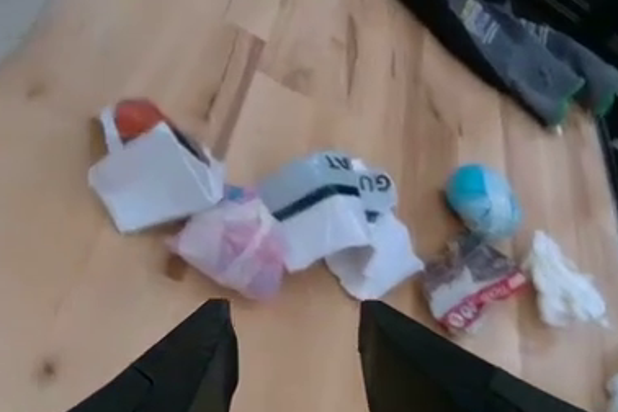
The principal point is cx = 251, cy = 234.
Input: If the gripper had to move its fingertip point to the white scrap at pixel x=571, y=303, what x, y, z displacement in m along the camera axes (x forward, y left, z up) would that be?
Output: (0.239, -0.203, -0.027)
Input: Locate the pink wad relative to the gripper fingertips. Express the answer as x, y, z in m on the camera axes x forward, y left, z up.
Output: (0.129, 0.019, 0.014)
